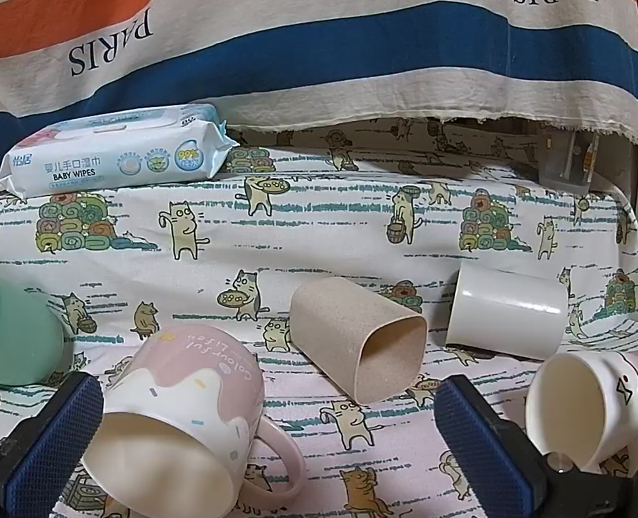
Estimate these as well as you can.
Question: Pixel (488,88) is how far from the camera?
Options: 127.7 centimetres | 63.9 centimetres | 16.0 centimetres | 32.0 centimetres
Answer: 32.0 centimetres

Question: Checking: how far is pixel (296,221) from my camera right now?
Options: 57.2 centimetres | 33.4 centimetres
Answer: 33.4 centimetres

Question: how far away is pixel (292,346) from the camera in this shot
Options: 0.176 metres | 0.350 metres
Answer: 0.350 metres

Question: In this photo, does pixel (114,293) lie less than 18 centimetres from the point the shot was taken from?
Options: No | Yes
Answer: No

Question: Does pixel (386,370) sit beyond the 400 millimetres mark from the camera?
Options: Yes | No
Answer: No

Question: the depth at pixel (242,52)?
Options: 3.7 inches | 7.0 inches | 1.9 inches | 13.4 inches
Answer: 13.4 inches

